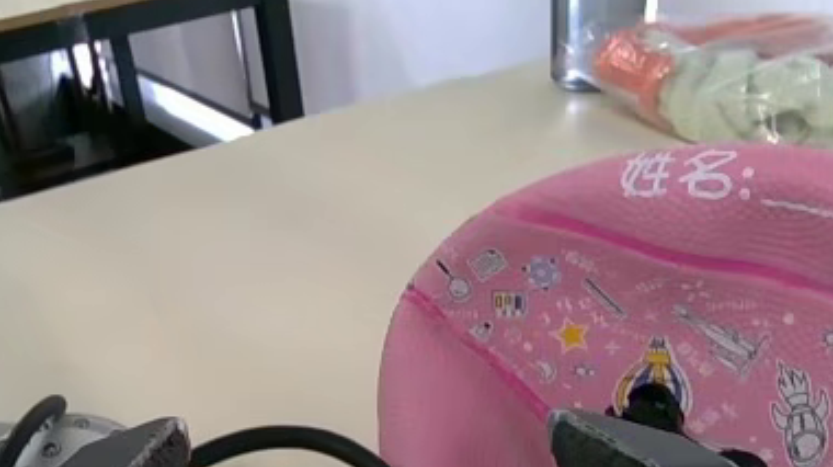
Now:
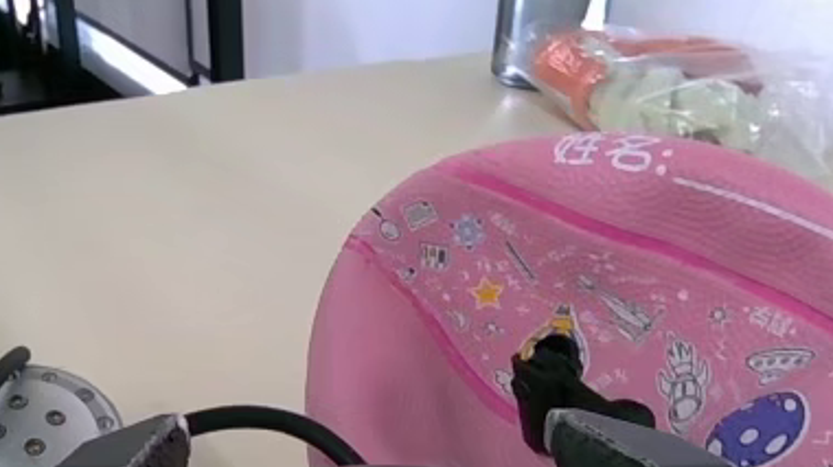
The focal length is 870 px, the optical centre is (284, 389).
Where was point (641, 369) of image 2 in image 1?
[750, 402]
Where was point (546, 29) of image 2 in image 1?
[605, 28]
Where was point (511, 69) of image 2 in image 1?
[572, 73]
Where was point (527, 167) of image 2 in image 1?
[596, 204]
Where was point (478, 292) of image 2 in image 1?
[562, 335]
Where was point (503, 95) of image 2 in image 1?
[566, 100]
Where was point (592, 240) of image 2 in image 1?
[678, 270]
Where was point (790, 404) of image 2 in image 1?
out of view
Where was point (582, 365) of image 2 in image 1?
[681, 407]
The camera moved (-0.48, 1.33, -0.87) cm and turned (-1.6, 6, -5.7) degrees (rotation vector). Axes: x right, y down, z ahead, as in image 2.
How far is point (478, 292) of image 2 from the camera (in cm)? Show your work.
Same point in image 1: (562, 335)
Lens distortion: small
Without the rotation = (562, 335) rotated by (1.6, -6, 5.7) degrees = (470, 335)
Parallax in y = 335 - 292 = 43 px
Pixels from centre = 335 - 389 = -54 px
Depth = (focal length * move down - pixels from centre * move ahead) / parallax = (870 * 1.33 - (-54) * (-0.87)) / 43 = (1157.1 - 46.98) / 43 = 1110.12 / 43 = 25.8 cm
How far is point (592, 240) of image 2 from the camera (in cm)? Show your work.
Same point in image 1: (678, 270)
Lens distortion: small
Without the rotation = (678, 270) rotated by (1.6, -6, 5.7) degrees = (585, 284)
Parallax in y = 284 - 240 = 44 px
Pixels from centre = 284 - 389 = -105 px
Depth = (focal length * move down - pixels from centre * move ahead) / parallax = (870 * 1.33 - (-105) * (-0.87)) / 44 = (1157.1 - 91.35) / 44 = 1065.75 / 44 = 24.2 cm
